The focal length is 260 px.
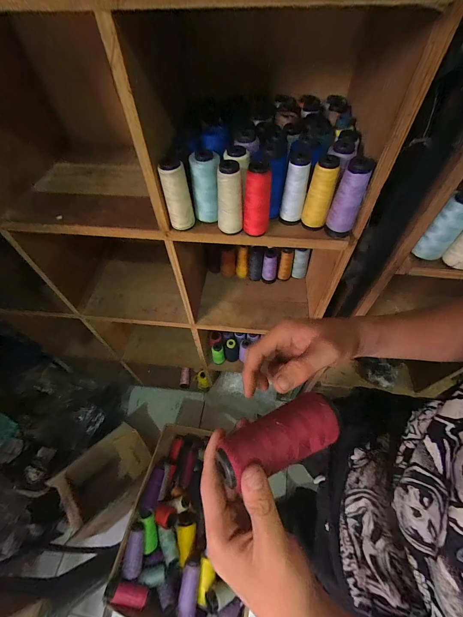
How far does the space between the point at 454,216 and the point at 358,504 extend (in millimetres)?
427

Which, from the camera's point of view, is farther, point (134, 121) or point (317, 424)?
point (134, 121)

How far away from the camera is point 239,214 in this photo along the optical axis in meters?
0.422

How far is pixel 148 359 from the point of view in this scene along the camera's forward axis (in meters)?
1.036

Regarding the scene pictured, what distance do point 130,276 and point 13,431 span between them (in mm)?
731

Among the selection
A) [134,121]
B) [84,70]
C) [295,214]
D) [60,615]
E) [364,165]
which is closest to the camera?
[134,121]

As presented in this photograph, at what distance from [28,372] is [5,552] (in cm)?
59.3

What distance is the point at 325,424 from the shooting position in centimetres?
22.9

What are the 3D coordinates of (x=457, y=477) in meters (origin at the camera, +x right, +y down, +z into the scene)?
(0.170, 0.127, 0.194)

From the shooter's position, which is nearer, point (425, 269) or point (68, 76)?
point (425, 269)

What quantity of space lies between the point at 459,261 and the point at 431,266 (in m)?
0.039

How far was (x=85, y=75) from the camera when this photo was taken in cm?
50.9

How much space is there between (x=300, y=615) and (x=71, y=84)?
0.847 m

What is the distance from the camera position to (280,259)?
0.769 m

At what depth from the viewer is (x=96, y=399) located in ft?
3.839

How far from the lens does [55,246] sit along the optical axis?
74.2cm

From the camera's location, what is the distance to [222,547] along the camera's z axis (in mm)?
185

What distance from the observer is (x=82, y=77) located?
514 millimetres

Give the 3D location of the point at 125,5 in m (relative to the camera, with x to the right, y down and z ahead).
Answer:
(-0.099, -0.283, 0.242)

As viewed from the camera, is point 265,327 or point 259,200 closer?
point 259,200

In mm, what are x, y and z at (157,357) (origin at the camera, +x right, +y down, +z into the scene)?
(-298, 195, 1037)

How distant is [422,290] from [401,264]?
0.342 metres

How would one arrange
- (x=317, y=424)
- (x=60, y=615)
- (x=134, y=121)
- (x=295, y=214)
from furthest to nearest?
(x=60, y=615) → (x=295, y=214) → (x=134, y=121) → (x=317, y=424)
